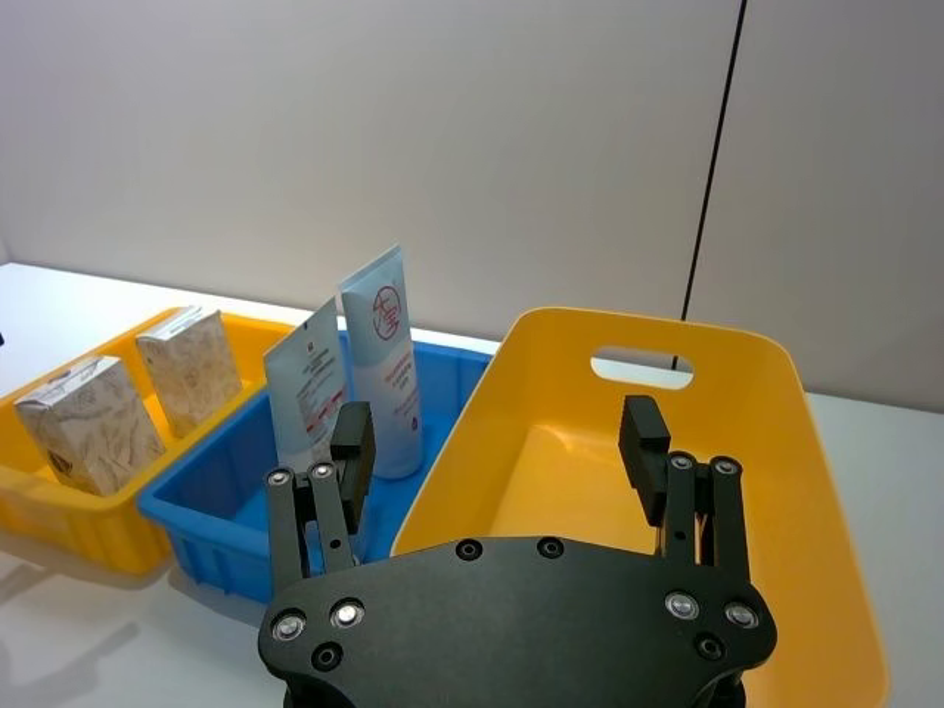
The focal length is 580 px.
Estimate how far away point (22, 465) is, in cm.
44.8
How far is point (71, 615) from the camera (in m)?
0.359
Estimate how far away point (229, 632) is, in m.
0.349
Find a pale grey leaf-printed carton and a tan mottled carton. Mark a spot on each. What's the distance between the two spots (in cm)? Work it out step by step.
Pale grey leaf-printed carton: pixel (93, 425), depth ≈ 37.6 cm
Tan mottled carton: pixel (189, 368), depth ≈ 46.5 cm
Difference across the image ≈ 4.0 cm
Depth difference = 46.5 − 37.6 = 8.9 cm
Distance = √(difference across the image² + depth difference²) = √(4.0² + 8.9²) = 9.8 cm
